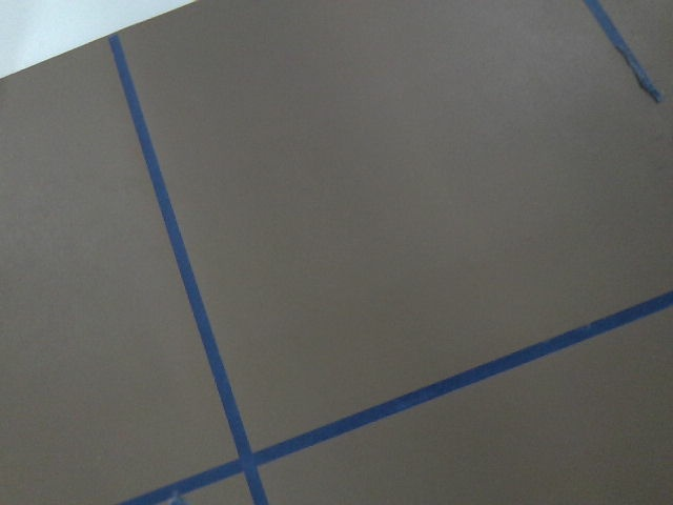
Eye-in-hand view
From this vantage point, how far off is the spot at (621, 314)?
It's roughly 35.6 centimeters from the lens.
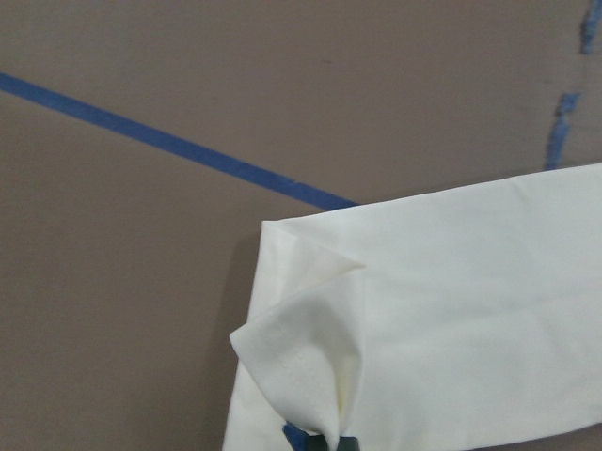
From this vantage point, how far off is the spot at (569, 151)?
It's roughly 26.7 centimeters from the lens.
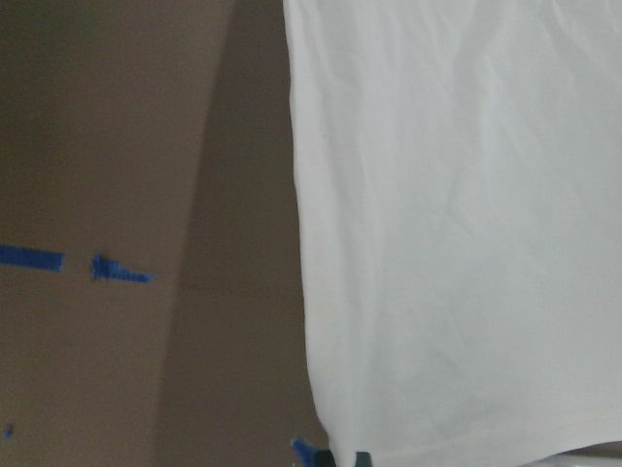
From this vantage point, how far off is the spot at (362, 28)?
It's roughly 25.4 centimeters from the lens.
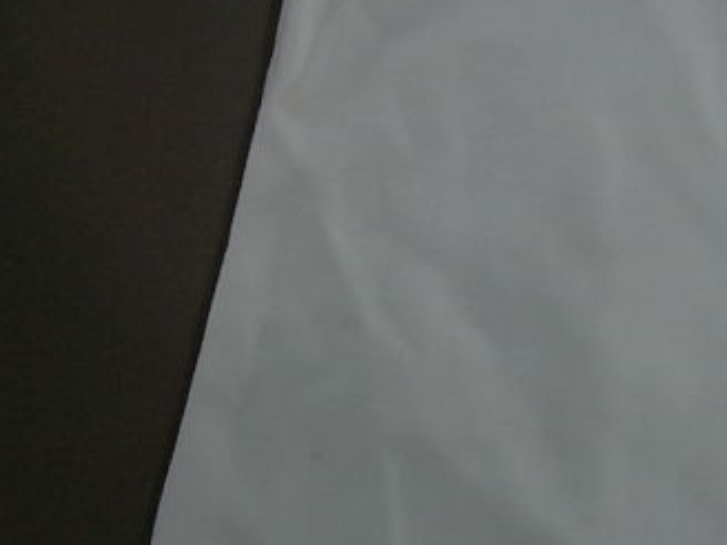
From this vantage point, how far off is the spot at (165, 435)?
It's roughly 20.3 centimeters from the lens.
